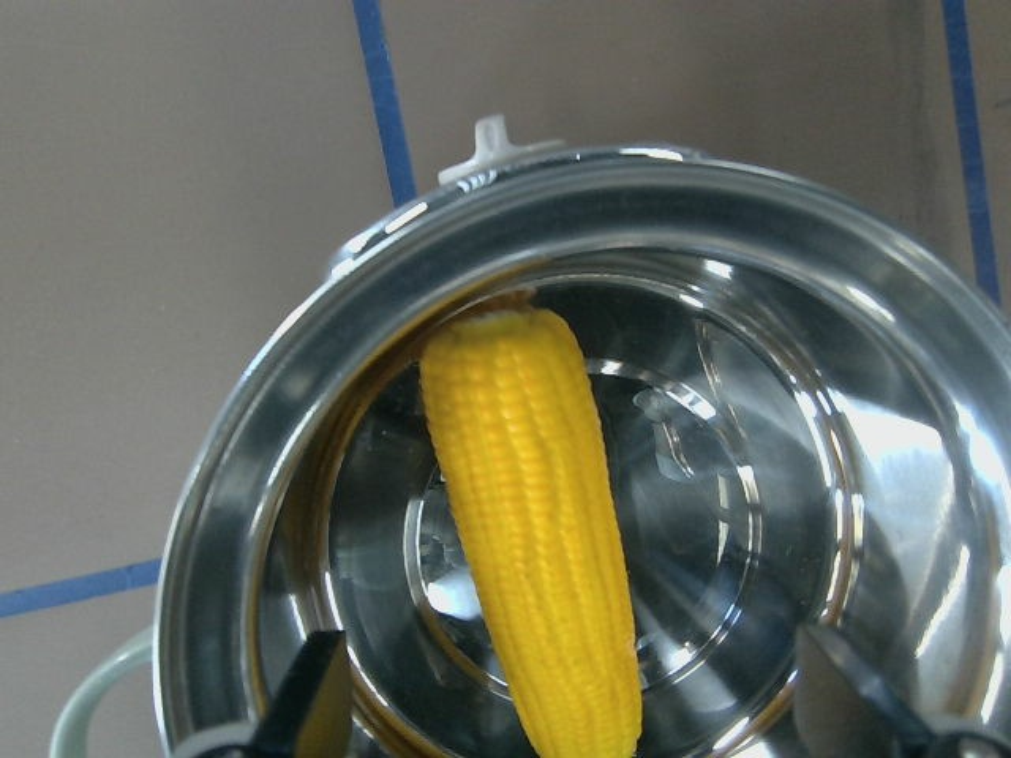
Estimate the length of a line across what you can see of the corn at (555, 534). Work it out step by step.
Real size ≈ 4.7 cm
Endpoints: (468, 558), (615, 519)
Size in the image = √((615 - 468)² + (558 - 519)²) = 152 px
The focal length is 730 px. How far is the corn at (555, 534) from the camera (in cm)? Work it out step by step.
Distance = focal length × real size / size in the image = 730 × 4.7 / 152 = 22.6 cm
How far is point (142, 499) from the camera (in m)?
0.303
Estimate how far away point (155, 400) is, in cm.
29.9
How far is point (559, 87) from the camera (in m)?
0.300
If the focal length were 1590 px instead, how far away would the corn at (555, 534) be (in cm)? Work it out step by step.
Distance = focal length × real size / size in the image = 1590 × 4.7 / 152 = 49.2 cm
